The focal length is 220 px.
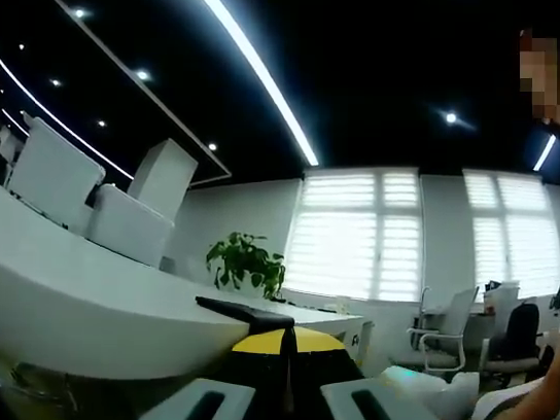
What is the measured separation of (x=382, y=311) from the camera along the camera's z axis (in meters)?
1.914

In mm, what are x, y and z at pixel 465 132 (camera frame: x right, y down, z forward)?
(2235, -1001, 1791)

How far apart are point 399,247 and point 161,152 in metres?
3.423

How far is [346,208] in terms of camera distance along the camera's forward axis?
271.3cm

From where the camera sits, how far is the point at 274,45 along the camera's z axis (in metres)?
1.754

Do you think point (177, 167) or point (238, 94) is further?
point (177, 167)

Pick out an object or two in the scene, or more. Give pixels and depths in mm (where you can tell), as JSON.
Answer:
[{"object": "white counter", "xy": [76, 302]}, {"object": "plant", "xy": [248, 263], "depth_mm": 1010}, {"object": "clamp", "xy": [287, 345]}]

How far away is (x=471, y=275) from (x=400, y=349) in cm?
111.9

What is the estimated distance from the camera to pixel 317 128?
2640mm

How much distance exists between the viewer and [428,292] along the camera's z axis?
1668mm

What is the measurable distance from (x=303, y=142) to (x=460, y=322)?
7.626 feet

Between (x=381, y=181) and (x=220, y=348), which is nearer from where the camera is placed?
(x=220, y=348)

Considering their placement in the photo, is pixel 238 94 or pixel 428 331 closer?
pixel 428 331

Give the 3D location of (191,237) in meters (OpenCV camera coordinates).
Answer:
(-1.585, 0.472, 3.667)

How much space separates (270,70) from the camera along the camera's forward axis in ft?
5.699

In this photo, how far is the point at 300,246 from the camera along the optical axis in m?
2.735

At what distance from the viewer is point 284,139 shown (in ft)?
9.583

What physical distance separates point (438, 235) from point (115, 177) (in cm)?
663.7
